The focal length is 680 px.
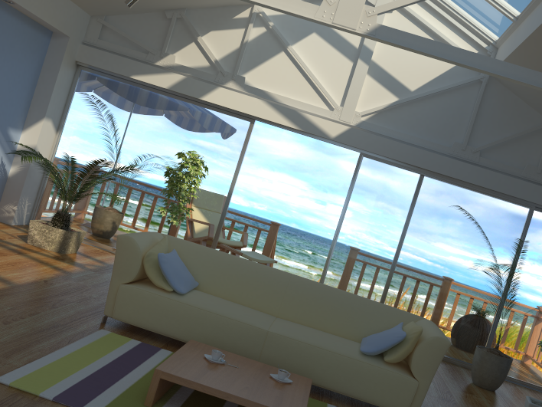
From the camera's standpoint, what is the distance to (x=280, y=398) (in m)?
3.61

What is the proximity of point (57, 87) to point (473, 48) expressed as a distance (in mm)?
4734

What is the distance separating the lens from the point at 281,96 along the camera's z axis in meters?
7.81

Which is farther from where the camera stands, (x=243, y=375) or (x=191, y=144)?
(x=191, y=144)

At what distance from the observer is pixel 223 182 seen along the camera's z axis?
26.1 ft

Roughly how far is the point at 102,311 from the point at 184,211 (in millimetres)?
2310

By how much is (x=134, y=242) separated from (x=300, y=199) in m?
9.70

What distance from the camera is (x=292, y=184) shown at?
1438 centimetres

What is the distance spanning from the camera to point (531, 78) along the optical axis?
3677mm

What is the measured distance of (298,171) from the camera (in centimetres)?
1437

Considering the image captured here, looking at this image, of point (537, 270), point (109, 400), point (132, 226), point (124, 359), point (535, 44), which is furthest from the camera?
point (132, 226)

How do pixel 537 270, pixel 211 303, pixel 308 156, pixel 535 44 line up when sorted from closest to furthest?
pixel 211 303 → pixel 535 44 → pixel 537 270 → pixel 308 156

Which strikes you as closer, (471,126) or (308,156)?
(471,126)

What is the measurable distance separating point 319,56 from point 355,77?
49 centimetres

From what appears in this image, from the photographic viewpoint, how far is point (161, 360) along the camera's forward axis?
4.35 metres

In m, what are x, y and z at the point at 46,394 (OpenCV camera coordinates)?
(-1.06, 0.90, 3.27)

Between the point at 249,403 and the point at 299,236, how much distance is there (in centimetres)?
1098

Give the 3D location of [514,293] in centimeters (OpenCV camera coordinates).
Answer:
(249, 93, 684)

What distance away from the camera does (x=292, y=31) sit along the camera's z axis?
7.85 metres

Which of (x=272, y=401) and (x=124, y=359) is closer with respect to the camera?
(x=272, y=401)

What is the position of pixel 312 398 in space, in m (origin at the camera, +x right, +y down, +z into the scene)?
(0.28, 1.30, 4.49)

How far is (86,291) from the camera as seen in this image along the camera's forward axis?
18.6 feet

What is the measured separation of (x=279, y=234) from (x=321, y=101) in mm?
6852
